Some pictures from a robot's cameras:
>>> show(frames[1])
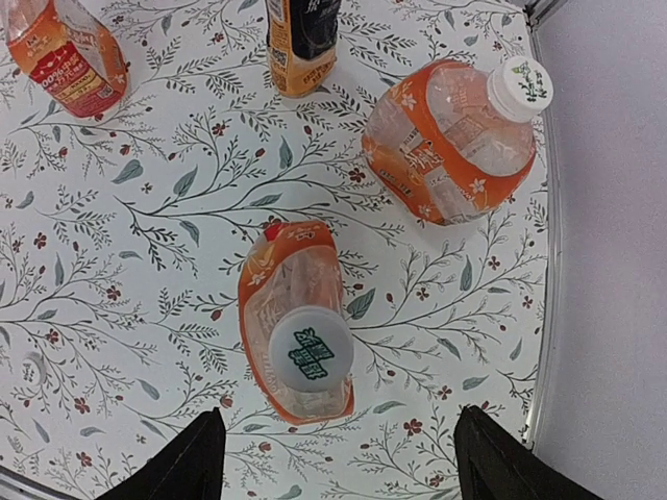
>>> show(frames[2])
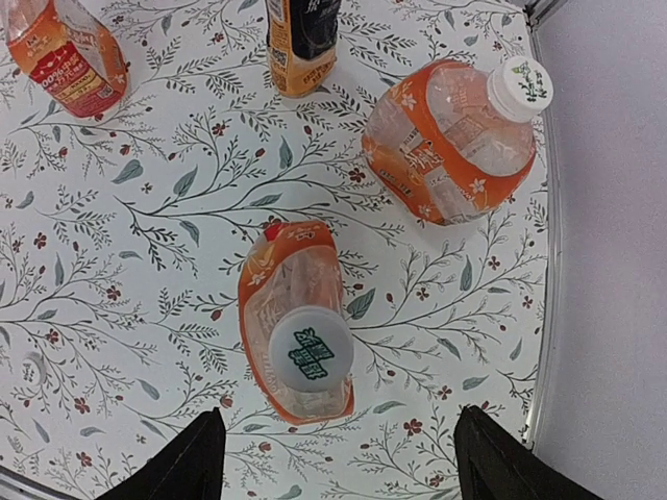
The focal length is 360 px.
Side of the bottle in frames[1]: right.
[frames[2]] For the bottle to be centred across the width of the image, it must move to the left.
